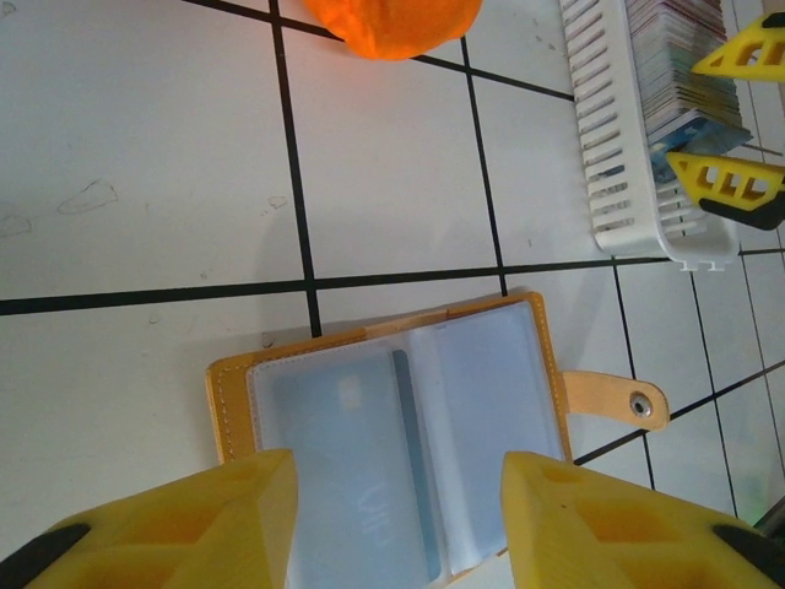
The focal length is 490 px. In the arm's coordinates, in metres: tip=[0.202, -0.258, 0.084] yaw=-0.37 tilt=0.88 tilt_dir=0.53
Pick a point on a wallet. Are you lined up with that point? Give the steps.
Wallet: pixel (393, 442)
Going straight down, the gripper lands at: (264, 443)
Offset right in the image ≈ 0.047 m
Offset up in the image ≈ -0.002 m
Image right, in the arm's axes = (cos(yaw), sin(yaw)) = (cos(-0.37), sin(-0.37)) = (0.932, -0.362)
Image up, in the arm's axes = (-sin(yaw), cos(yaw)) = (0.362, 0.932)
Move = offset right × image right + offset up × image up = 0.047 × (0.932, -0.362) + (-0.002) × (0.362, 0.932) = (0.043, -0.019) m
New position = tip + move = (0.202, -0.258) + (0.043, -0.019) = (0.245, -0.277) m
Length of the move = √(0.043² + (-0.019)²) = 0.047 m
Lined up (within 0.02 m)? 0.047 ≥ 0.02, so no
